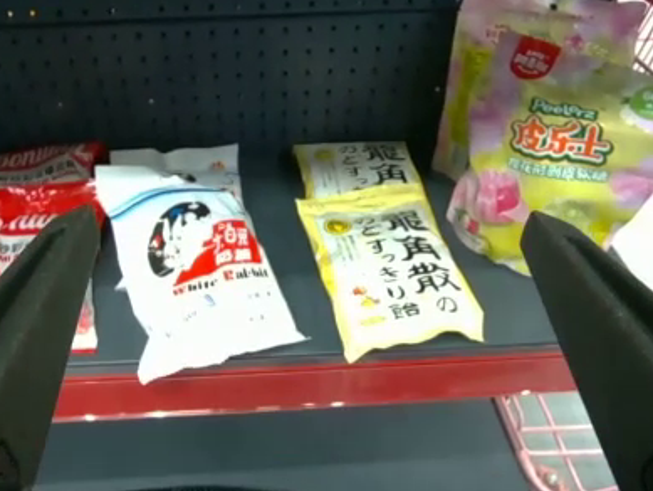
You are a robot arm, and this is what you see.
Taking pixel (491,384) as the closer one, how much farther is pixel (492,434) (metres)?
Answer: 0.323 m
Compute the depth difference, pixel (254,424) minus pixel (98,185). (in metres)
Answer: 0.307 m
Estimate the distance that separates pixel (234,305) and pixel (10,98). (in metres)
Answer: 0.342 m
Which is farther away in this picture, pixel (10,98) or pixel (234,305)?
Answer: pixel (10,98)
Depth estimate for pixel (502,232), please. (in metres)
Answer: 0.526 m
